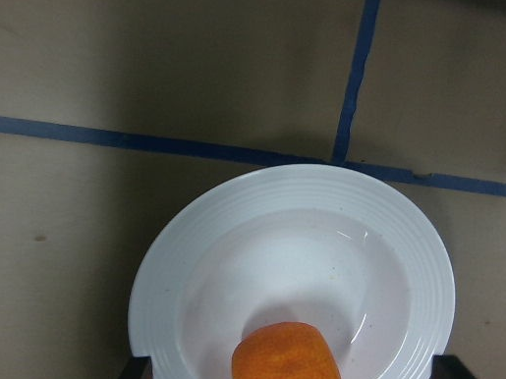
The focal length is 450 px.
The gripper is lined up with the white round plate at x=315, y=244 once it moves 1.4 inches to the right and 0.3 inches up.
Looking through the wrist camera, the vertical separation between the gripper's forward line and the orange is 2.6 inches down.
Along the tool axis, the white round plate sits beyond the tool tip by 7.1 inches.
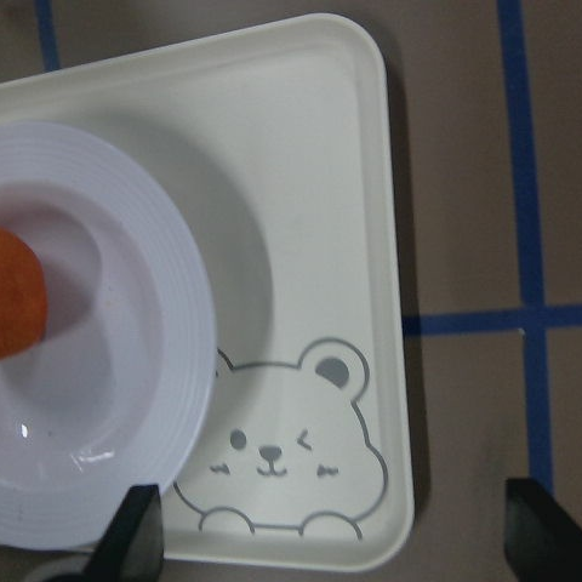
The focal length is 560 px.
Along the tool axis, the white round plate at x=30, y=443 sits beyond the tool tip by 6.2 inches.
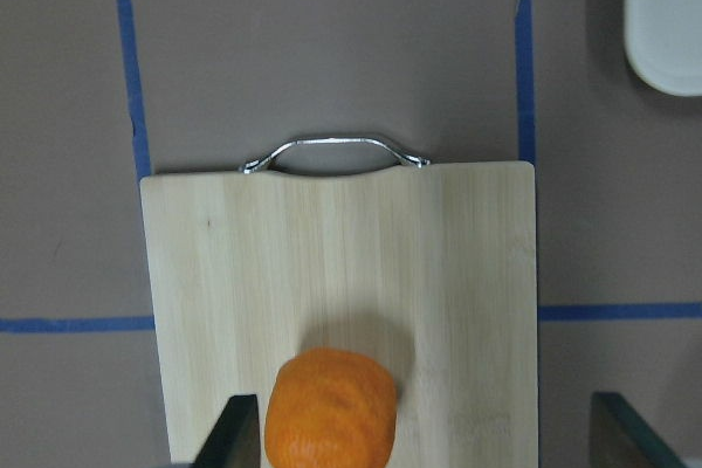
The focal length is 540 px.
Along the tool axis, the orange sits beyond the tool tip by 4.5 inches.
